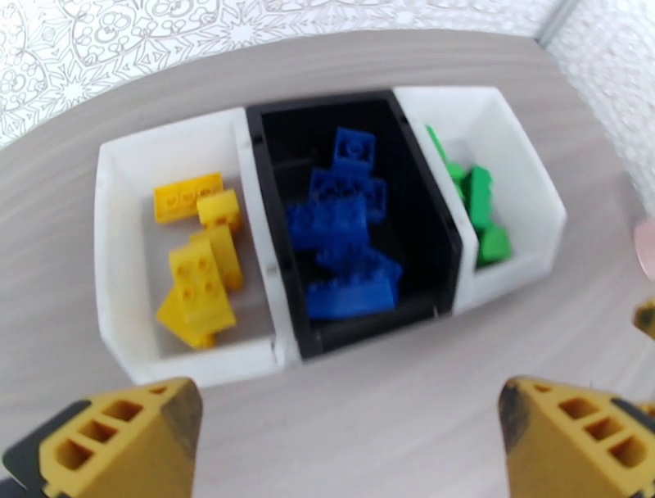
When the green lego seen at [494, 250] is spotted before the blue brick seen at [326, 224] during a straight side-to-side glance across the photo, toward which side, right or left, is the glance moving?
Answer: left
Sorting the image centre and the green lego seen at [494, 250] by x ascending, which comes first, the centre or the object?
Answer: the centre
If a cloth were dragged sideways across the view toward the left, which would be the final one it met, the yellow brick seen at [176, 199] or the blue brick seen at [326, 224]?
Answer: the yellow brick
Looking at this photo directly, which side of the picture is the yellow brick seen at [176, 199] on, left or right?
Answer: left
